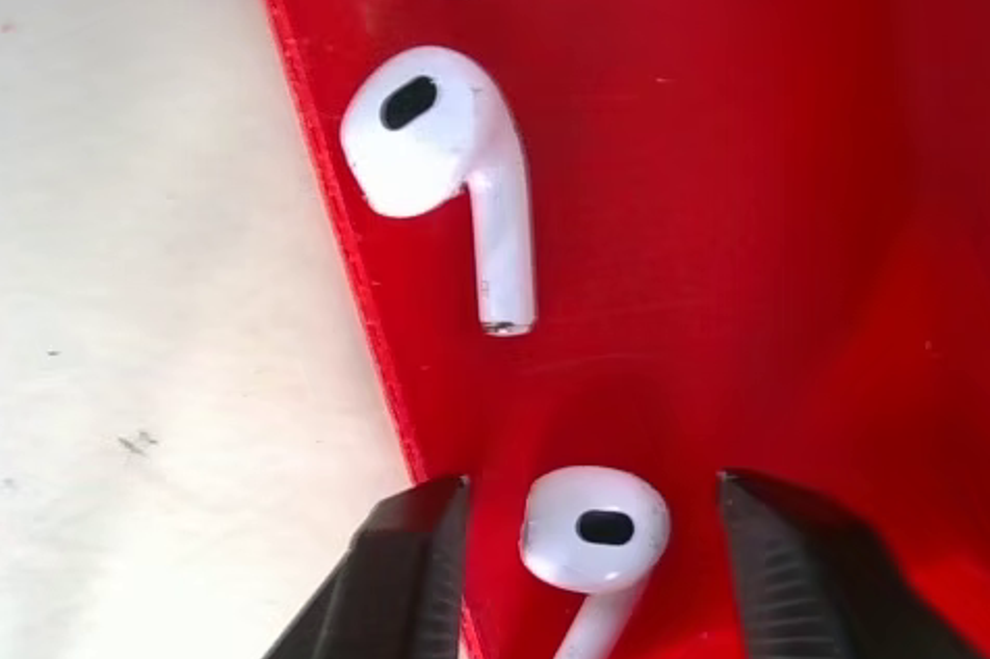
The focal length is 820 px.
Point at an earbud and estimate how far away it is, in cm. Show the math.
Position in the image: (429, 132)
Edge pixels: (370, 75), (532, 251)
Size in the image = √((532 − 370)² + (251 − 75)²) = 239 px
Actual size ≈ 2.7 cm
Distance from the camera = focal length × actual size / size in the image = 820 × 2.7 / 239 = 9.3 cm
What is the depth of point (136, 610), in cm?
11.9
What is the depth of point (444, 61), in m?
0.09
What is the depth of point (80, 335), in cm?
11.0
